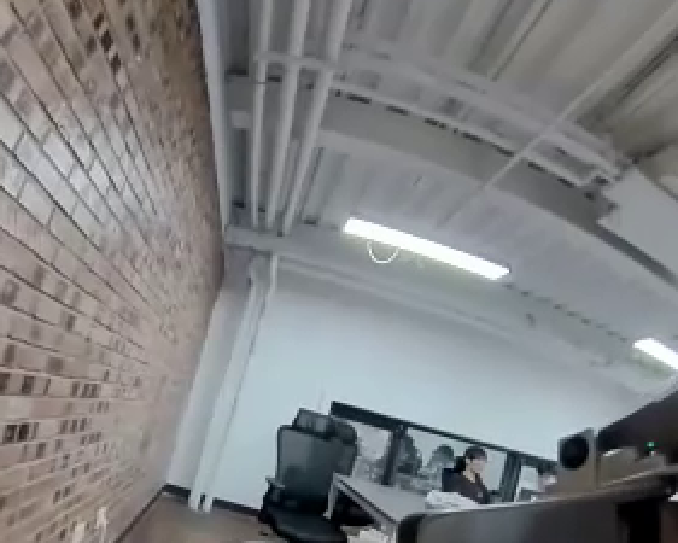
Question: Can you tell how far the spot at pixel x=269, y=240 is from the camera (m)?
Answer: approximately 3.15 m

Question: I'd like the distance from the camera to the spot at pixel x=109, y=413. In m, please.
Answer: approximately 1.11 m

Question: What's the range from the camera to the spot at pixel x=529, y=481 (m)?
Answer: approximately 3.90 m

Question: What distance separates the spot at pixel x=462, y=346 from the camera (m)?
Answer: approximately 4.07 m

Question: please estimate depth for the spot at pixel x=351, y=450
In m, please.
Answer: approximately 2.71 m

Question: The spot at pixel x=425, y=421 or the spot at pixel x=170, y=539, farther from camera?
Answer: the spot at pixel x=425, y=421

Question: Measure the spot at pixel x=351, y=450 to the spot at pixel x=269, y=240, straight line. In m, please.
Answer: approximately 1.87 m

